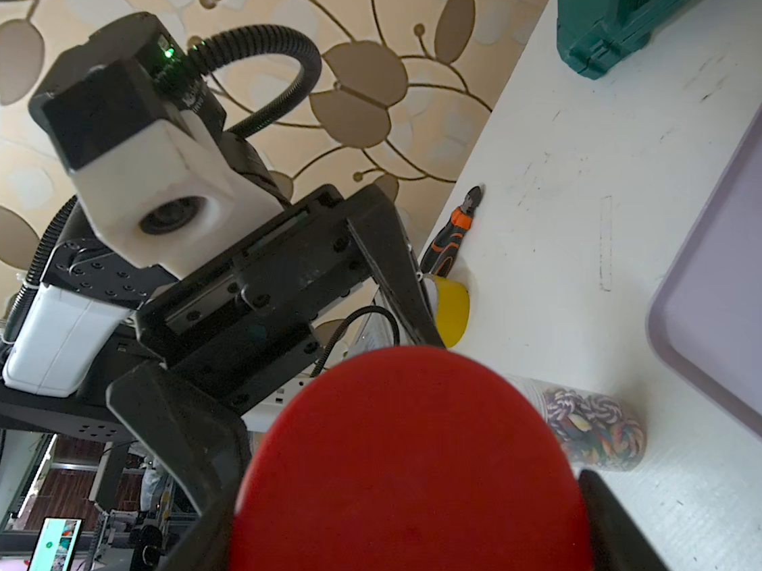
tool-frame planar fingertip move to the red lid seen at (411, 503):
2 millimeters to the right, 9 millimeters up
estimated depth of the red lid seen at (411, 503):
86 millimeters
